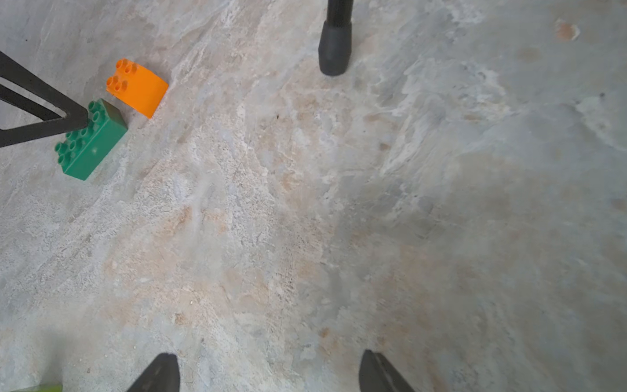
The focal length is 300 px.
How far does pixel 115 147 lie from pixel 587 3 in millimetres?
313

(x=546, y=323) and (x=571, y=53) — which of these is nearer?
(x=546, y=323)

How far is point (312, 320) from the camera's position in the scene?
153 mm

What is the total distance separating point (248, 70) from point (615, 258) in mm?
208

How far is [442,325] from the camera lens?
136 millimetres

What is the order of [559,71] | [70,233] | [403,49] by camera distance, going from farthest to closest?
[70,233], [403,49], [559,71]

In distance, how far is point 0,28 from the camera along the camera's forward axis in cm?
43.7

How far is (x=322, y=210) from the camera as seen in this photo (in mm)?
166

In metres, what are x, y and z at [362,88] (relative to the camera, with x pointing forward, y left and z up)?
(0.178, -0.026, 0.058)

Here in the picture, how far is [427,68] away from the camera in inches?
6.63

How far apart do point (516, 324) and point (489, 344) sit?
0.013m

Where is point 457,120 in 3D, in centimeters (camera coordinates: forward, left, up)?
(15.6, -6.8, 3.4)

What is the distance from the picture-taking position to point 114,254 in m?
0.210

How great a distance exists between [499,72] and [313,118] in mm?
92

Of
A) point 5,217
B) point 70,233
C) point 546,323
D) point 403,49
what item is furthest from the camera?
point 5,217

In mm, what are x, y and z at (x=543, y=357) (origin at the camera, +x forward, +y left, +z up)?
(125, -83, -55)

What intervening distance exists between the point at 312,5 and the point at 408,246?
163mm

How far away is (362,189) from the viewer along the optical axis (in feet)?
0.533

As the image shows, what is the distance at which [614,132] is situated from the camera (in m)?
0.137

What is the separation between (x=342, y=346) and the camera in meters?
0.145

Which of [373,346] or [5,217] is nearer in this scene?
[373,346]

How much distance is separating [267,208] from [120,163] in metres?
0.155

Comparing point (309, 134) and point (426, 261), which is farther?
point (309, 134)
